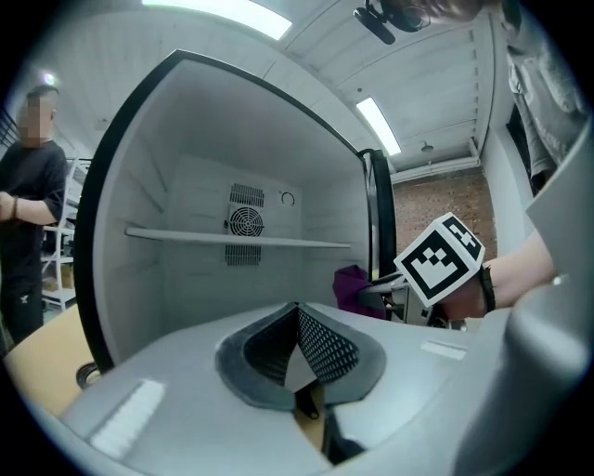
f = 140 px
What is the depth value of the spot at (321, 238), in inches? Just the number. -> 14.5
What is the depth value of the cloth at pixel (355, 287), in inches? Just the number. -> 8.9
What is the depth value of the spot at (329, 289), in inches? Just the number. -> 13.2
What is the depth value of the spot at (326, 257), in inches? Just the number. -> 13.8
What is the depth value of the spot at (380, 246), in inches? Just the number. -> 10.3
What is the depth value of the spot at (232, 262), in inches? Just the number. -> 11.9
